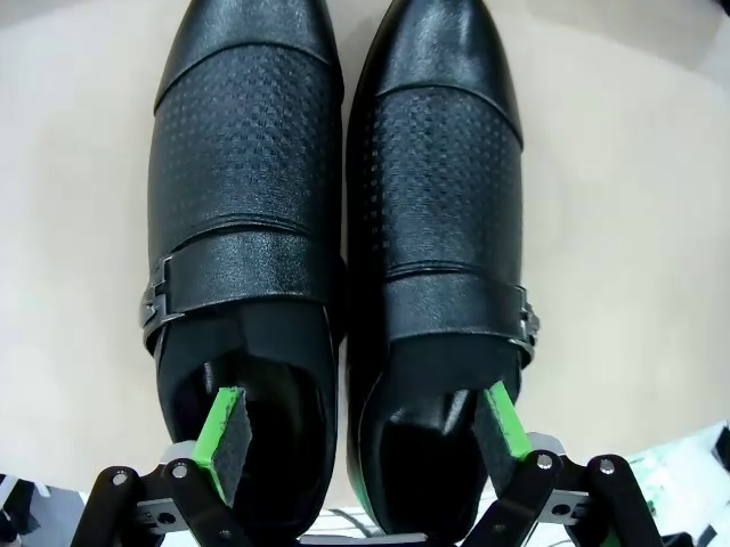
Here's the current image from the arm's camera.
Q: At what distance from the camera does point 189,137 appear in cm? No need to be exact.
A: 13
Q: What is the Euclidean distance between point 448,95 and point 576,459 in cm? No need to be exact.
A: 34
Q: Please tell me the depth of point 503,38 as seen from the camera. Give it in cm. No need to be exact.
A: 20
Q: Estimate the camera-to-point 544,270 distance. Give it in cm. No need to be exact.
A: 25
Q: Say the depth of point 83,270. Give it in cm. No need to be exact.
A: 19
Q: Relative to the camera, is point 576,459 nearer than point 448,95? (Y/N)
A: N
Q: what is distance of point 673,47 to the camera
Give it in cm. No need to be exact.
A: 22
